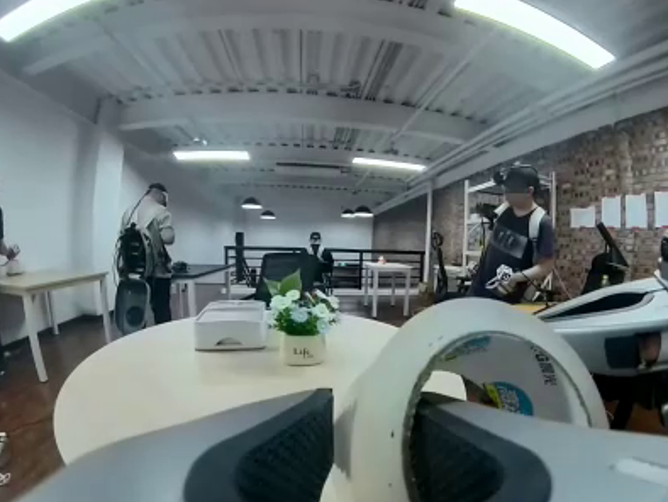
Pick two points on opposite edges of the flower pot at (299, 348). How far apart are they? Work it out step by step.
True size ~ 10.9 cm
Edge pixels: (280, 350), (324, 350)
Apparent size = 324 - 280 = 44 px
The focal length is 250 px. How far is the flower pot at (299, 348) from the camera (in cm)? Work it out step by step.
Depth = focal length * true size / apparent size = 250 * 10.9 / 44 = 61.9 cm
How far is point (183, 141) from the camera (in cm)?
398.8
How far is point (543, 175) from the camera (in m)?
2.602
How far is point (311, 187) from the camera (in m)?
5.380
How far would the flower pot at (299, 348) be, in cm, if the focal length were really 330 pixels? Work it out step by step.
Depth = focal length * true size / apparent size = 330 * 10.9 / 44 = 81.8 cm
